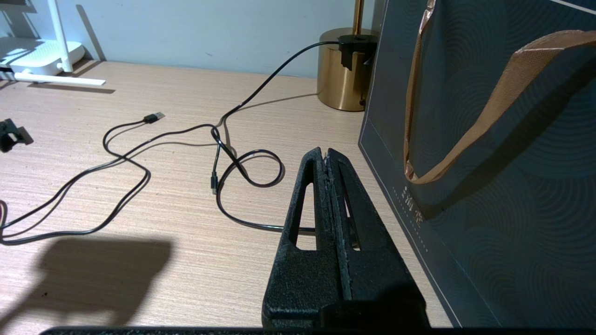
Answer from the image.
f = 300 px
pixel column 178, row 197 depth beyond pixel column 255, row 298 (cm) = 9.1
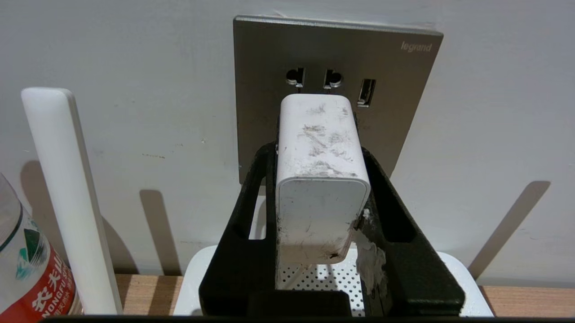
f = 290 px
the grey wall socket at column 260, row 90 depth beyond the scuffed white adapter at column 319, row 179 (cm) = 4.3
